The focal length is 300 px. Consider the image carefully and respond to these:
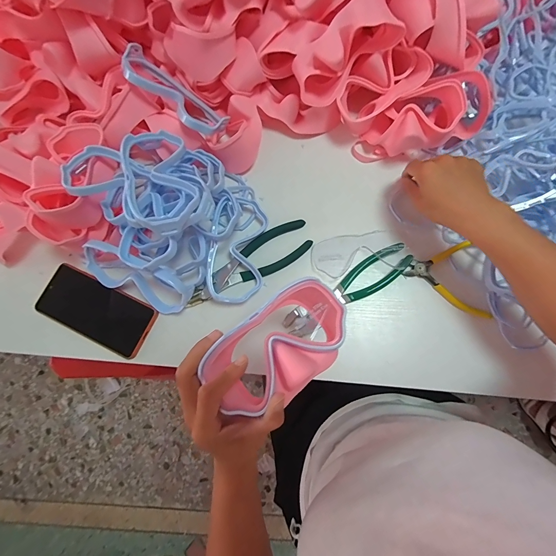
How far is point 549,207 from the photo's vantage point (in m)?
0.416

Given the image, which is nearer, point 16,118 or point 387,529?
point 387,529

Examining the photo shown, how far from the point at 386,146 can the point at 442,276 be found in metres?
0.209

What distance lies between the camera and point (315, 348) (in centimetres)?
27.6

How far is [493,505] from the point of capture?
0.204 meters

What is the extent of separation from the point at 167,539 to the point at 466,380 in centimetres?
121.6

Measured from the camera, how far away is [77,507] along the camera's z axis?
112.3 centimetres

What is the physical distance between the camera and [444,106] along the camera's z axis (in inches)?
17.30

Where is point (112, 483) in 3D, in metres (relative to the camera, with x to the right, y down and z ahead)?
(-0.611, 0.759, 1.124)

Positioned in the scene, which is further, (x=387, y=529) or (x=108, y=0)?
(x=108, y=0)

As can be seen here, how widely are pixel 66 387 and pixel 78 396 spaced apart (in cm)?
6.6

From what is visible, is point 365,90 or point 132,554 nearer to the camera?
point 365,90

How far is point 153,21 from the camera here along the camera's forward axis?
43.1 cm

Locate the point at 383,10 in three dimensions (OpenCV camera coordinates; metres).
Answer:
(0.130, -0.330, 0.375)

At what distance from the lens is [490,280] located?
39.1cm

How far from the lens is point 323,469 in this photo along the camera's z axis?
1.344 ft

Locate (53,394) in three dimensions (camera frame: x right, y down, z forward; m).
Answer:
(-0.872, 0.452, 1.178)

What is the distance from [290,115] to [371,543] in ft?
1.649

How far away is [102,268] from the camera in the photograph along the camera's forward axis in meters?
0.440

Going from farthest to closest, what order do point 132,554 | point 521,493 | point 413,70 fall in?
1. point 132,554
2. point 413,70
3. point 521,493

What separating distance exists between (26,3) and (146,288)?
1.272ft

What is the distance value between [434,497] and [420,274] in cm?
27.5

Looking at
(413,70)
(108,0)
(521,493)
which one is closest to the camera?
(521,493)
